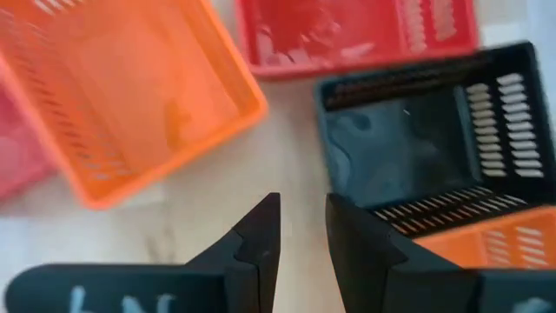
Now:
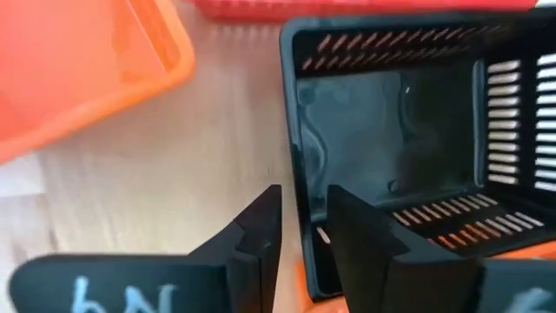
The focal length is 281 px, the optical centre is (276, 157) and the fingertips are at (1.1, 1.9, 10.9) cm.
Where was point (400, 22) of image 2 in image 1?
[389, 70]
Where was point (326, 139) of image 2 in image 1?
[350, 154]
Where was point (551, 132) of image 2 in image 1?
[521, 132]
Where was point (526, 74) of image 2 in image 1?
[493, 94]
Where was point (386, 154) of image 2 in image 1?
[397, 162]
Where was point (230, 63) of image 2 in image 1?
[285, 107]
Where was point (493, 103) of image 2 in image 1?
[475, 115]
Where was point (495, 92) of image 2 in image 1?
[474, 107]
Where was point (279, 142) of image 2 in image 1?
[318, 157]
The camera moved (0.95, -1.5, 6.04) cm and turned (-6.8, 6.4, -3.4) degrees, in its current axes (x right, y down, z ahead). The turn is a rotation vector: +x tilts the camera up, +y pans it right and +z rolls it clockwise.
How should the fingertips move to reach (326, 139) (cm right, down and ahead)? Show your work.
Same point in image 1: (350, 154)
Lens distortion: small, but the parallax is too slight for a reliable depth
Depth by eye ≈ 16.7 cm
Right of the camera = (x - centre x) * depth / focal length = (326 - 276) * 16.7 / 281 = 3.0 cm
Down from the camera = (y - centre y) * depth / focal length = (139 - 157) * 16.7 / 281 = -1.1 cm
Offset = (right, down, depth) - fingertips = (3.0, -1.1, 16.7) - (1.1, 1.9, 10.9) = (1.9, -3.0, 5.8) cm
Would the fingertips close on that exact spot? no
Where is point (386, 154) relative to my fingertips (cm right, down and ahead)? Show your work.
Same point in image 1: (397, 162)
Lens distortion: small, but the parallax is too slight for a reliable depth
Depth by eye ≈ 17.8 cm
Right of the camera = (x - centre x) * depth / focal length = (386 - 276) * 17.8 / 281 = 7.0 cm
Down from the camera = (y - centre y) * depth / focal length = (154 - 157) * 17.8 / 281 = -0.2 cm
Offset = (right, down, depth) - fingertips = (7.0, -0.2, 17.8) - (1.1, 1.9, 10.9) = (5.9, -2.1, 6.9) cm
Would the fingertips close on that exact spot? no
